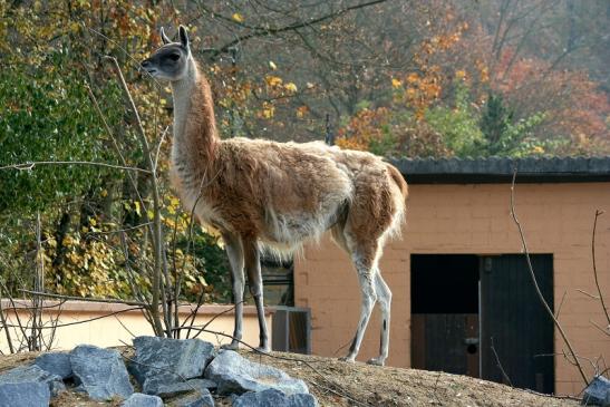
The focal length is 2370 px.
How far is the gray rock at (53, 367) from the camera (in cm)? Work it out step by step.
Endpoints: (34, 363), (70, 363)
Physical span ≈ 21.4 cm
Span in the image = 70 - 34 = 36 px
Distance from the camera = focal length * physical span / span in the image = 2370 * 21.4 / 36 = 1408.8 cm
